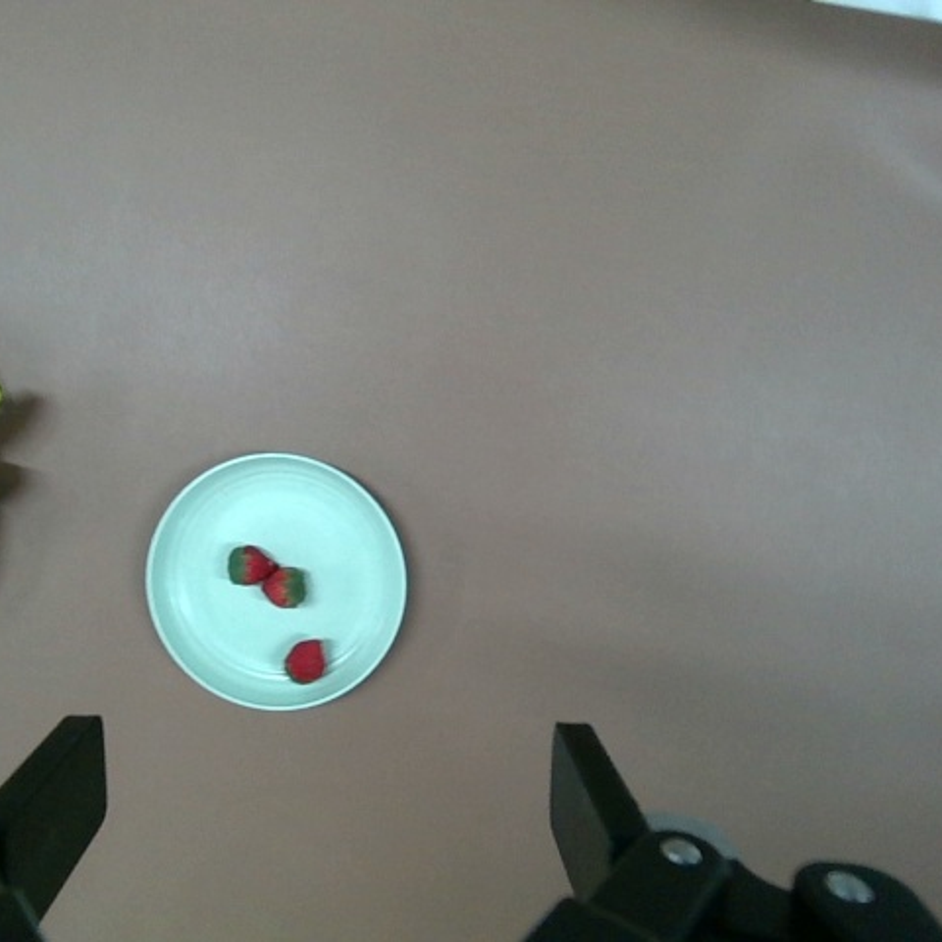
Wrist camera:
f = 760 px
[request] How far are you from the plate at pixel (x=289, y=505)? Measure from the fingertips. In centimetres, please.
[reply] Distance is 43.8 cm.
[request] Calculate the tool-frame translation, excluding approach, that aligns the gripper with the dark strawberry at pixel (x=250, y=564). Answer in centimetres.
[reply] You'd move 8.6 cm left and 3.7 cm down.
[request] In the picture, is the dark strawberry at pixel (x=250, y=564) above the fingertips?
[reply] Yes.
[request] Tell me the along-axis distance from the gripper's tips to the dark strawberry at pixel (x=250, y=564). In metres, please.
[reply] That'd be 0.406 m.
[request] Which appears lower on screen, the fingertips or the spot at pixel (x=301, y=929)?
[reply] The spot at pixel (x=301, y=929) is lower in the image.
